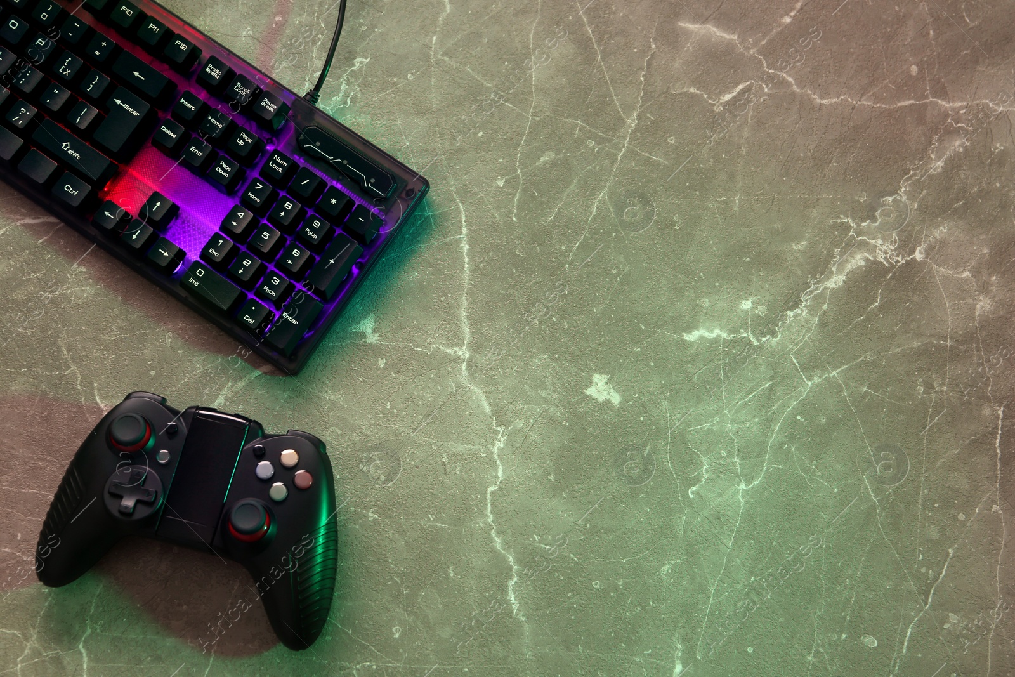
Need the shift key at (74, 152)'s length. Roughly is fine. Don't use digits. fifty-two millimetres
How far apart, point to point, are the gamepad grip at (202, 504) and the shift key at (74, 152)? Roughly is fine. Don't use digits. two hundred sixteen millimetres
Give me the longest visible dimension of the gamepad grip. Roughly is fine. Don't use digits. one hundred fifty-eight millimetres
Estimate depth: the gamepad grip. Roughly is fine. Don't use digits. five hundred twenty millimetres
